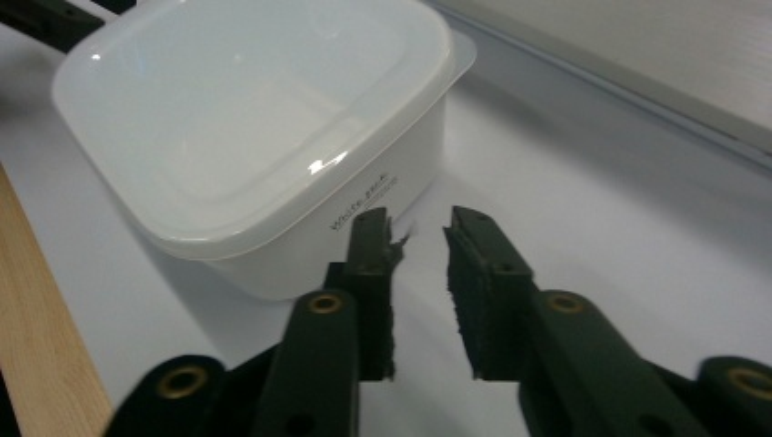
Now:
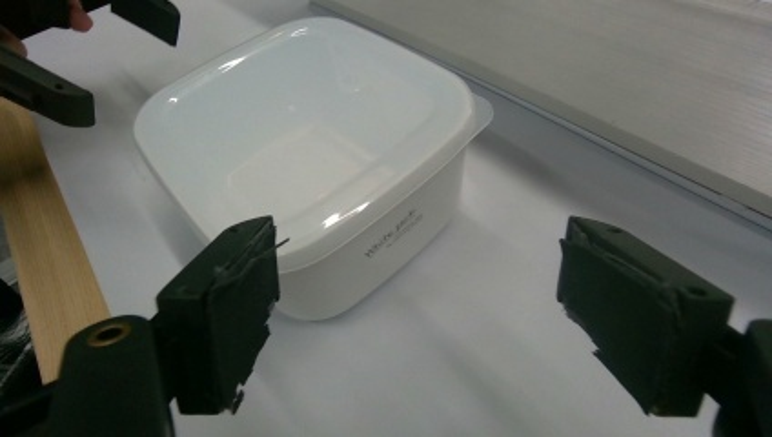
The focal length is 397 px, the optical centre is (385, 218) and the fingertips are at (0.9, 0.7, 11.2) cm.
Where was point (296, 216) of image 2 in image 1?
[249, 184]
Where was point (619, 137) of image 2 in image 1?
[623, 76]
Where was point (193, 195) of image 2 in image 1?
[126, 168]
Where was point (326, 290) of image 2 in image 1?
[293, 266]
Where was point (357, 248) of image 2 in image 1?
[321, 221]
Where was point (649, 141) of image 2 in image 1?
[656, 79]
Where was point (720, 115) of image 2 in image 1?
[740, 46]
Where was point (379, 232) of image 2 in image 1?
[345, 201]
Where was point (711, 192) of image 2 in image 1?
[725, 137]
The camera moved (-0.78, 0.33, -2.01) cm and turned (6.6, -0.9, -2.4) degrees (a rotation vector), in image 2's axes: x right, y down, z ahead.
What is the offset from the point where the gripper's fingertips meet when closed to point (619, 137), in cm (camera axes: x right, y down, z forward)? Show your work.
In image 1: (623, 76)
Lens distortion: small
Corrected for the turn = (623, 76) rotated by (-6.6, 0.9, 2.4) degrees = (628, 134)
Shift in x = 628 - 619 = 9 px, too small to triangulate
Depth ≈ 19.6 cm
Right of the camera = (x - centre x) * depth / focal length = (619 - 385) * 19.6 / 397 = 11.6 cm
Down from the camera = (y - centre y) * depth / focal length = (137 - 218) * 19.6 / 397 = -4.0 cm
Offset = (right, down, depth) - fingertips = (11.6, -4.0, 19.6) - (0.9, 0.7, 11.2) = (10.7, -4.7, 8.4) cm
Would closing now pinch that exact spot? no
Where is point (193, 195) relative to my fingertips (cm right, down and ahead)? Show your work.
In image 1: (126, 168)
Lens distortion: small
Corrected for the turn = (126, 168) rotated by (-6.6, 0.9, 2.4) degrees = (138, 204)
Shift in x = 138 - 193 = -55 px
Pixels from centre = 138 - 385 = -247 px
Depth = (focal length * move right - pixels from centre * move ahead) / shift = (397 * (-0.78) - (-247) * (-2.01)) / (-55) = (-309.66 - 496.47) / (-55) = -806.13 / (-55) = 14.7 cm
Right of the camera = (x - centre x) * depth / focal length = (193 - 385) * 14.7 / 397 = -7.1 cm
Down from the camera = (y - centre y) * depth / focal length = (195 - 218) * 14.7 / 397 = -0.9 cm
Offset = (right, down, depth) - fingertips = (-7.1, -0.9, 14.7) - (0.9, 0.7, 11.2) = (-8.0, -1.6, 3.5) cm
Would closing now pinch that exact spot? no
